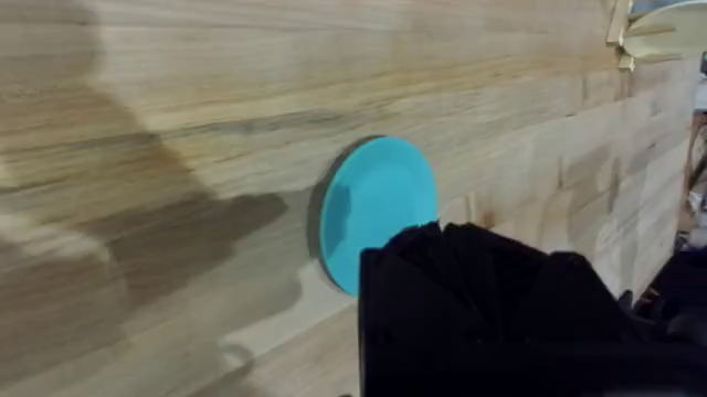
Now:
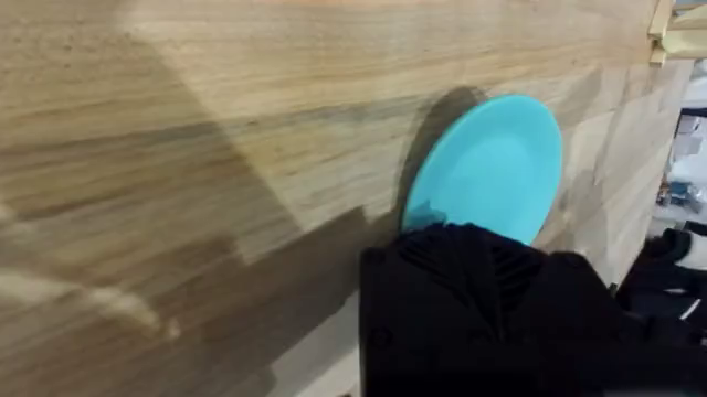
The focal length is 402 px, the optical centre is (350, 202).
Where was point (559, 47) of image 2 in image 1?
[473, 64]
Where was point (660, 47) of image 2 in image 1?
[626, 53]
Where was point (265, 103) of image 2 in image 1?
[161, 122]
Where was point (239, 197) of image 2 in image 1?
[146, 186]
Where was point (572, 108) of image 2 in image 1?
[507, 115]
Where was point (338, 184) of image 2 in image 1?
[235, 179]
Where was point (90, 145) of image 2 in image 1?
[34, 150]
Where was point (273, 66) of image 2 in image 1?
[165, 97]
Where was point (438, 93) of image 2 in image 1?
[328, 108]
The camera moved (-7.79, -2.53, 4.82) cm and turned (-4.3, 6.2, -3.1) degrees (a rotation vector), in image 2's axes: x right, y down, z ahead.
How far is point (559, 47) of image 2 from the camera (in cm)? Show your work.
Match in image 1: (473, 64)
Lens distortion: small
Without the rotation = (473, 64) rotated by (4.3, -6.2, 3.1) degrees = (438, 40)
Parallax in x = 438 − 559 = -121 px
Pixels from centre = 438 − 350 = 88 px
Depth = (focal length × move right − pixels from centre × move ahead) / parallax = (402 × (-7.79) − 88 × 4.82) / (-121) = (-3131.58 − 424.16) / (-121) = -3555.74 / (-121) = 29.4 cm
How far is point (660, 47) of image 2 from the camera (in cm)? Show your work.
Match in image 1: (626, 53)
Lens distortion: small
Without the rotation = (626, 53) rotated by (4.3, -6.2, 3.1) degrees = (581, 43)
Parallax in x = 581 − 660 = -79 px
Pixels from centre = 581 − 350 = 231 px
Depth = (focal length × move right − pixels from centre × move ahead) / parallax = (402 × (-7.79) − 231 × 4.82) / (-79) = (-3131.58 − 1113.42) / (-79) = -4245 / (-79) = 53.7 cm
